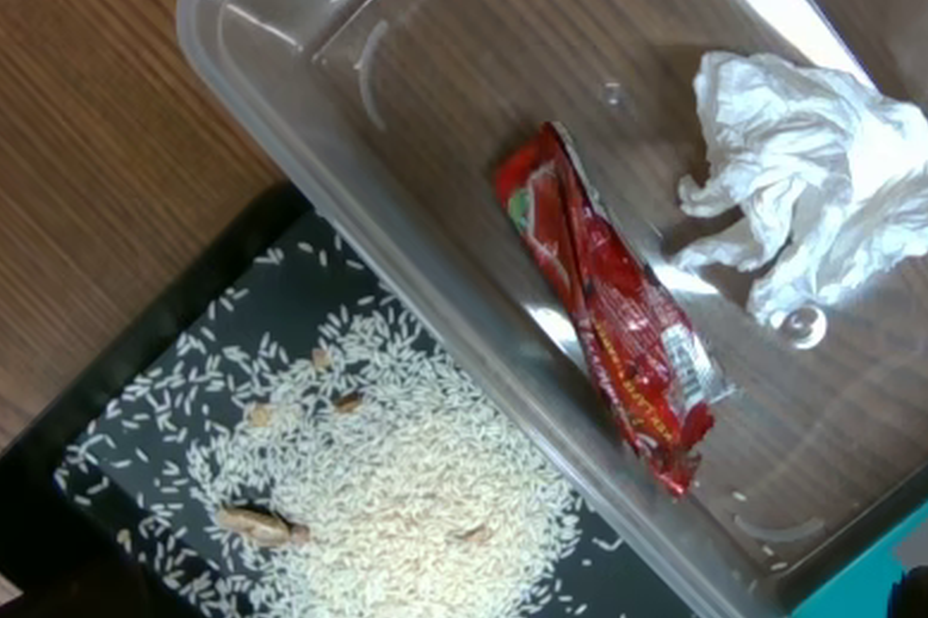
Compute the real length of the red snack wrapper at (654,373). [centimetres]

A ruler laid along the red snack wrapper at (654,373) would read about 12.9 cm.

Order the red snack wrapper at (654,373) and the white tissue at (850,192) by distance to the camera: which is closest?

Of the red snack wrapper at (654,373) and the white tissue at (850,192), the one in front from the camera's view is the white tissue.

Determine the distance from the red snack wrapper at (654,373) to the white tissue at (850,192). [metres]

The distance from the red snack wrapper at (654,373) to the white tissue at (850,192) is 0.090 m.

